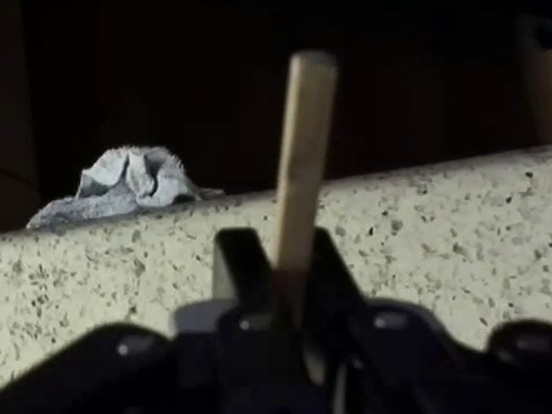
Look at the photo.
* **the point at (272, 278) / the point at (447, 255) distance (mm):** 211
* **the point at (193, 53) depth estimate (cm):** 125.5
